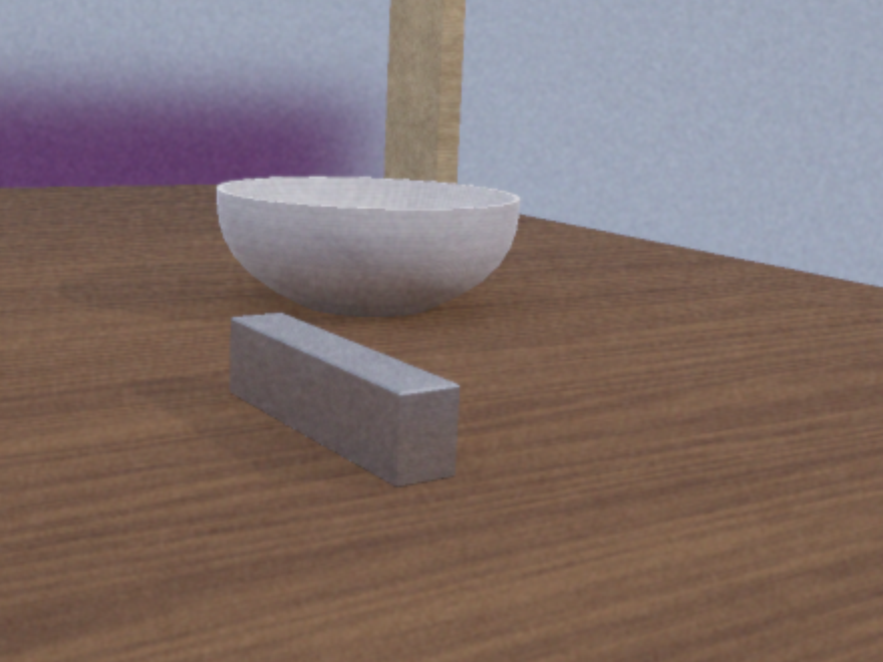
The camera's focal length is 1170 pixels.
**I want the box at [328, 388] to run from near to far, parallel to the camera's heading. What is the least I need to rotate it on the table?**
36°

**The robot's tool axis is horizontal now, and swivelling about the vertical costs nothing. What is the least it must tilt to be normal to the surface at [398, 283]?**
41°

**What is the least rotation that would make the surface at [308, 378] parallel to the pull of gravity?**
0°

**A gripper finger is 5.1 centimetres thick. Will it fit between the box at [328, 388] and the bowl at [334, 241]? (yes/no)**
yes

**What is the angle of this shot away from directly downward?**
78°

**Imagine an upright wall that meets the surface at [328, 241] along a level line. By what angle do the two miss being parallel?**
11°

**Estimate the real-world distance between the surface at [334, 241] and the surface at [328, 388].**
19.0 centimetres

